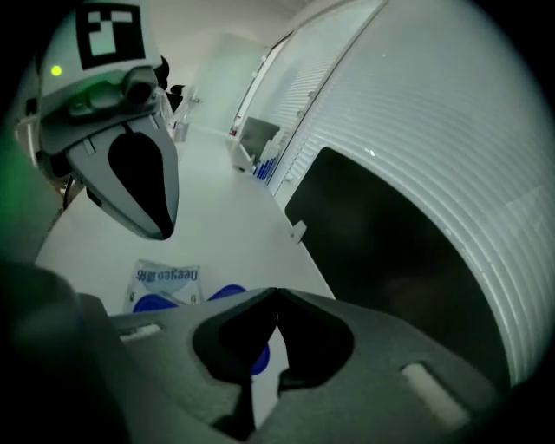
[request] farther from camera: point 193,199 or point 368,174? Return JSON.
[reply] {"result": "point 193,199"}
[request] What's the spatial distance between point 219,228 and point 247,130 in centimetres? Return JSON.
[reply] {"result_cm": 98}
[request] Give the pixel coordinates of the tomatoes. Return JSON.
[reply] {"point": null}
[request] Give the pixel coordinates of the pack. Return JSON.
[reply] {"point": [166, 280]}
